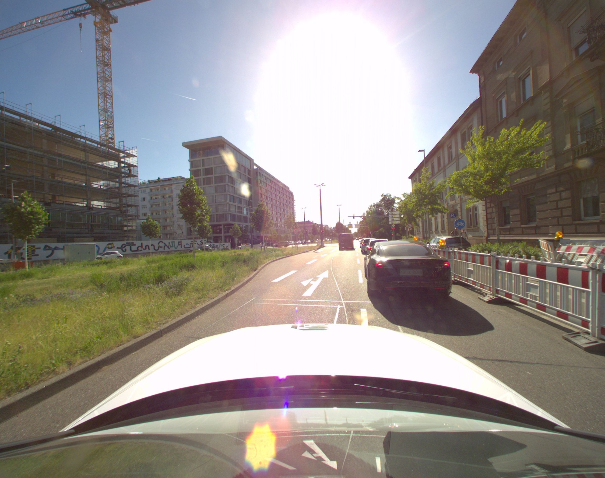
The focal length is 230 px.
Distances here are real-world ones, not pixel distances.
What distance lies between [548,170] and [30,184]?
55241 millimetres

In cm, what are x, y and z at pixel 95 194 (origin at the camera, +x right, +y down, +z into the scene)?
(-3859, -786, 4131)

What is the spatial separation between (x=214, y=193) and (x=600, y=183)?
256ft

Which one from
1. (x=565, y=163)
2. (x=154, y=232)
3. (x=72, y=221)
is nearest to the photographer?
(x=565, y=163)

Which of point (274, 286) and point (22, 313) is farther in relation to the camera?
point (274, 286)

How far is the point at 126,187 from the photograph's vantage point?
4593 cm

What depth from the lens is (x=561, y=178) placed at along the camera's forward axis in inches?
460

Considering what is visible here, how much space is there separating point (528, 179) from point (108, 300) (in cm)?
2064

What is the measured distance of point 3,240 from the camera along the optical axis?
29298 mm

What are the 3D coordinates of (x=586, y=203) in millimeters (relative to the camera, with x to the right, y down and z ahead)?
(13646, -1620, 11028)

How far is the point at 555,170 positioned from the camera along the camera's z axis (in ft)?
39.2

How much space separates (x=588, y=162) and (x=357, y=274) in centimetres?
1072

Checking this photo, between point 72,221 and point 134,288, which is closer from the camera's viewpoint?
point 134,288

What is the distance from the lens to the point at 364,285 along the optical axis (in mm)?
7263

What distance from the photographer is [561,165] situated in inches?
462

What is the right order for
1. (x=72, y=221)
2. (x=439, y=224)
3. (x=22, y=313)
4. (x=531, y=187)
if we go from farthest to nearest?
(x=72, y=221)
(x=439, y=224)
(x=531, y=187)
(x=22, y=313)

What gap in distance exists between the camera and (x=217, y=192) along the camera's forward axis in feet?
241

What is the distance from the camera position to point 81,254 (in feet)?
72.8

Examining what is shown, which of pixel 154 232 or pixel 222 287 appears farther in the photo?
pixel 154 232

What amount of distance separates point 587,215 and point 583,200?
73 centimetres

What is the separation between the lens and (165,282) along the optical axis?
289 inches

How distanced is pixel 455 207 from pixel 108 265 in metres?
35.0

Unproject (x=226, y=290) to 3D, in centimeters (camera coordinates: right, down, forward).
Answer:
(-237, 155, 668)
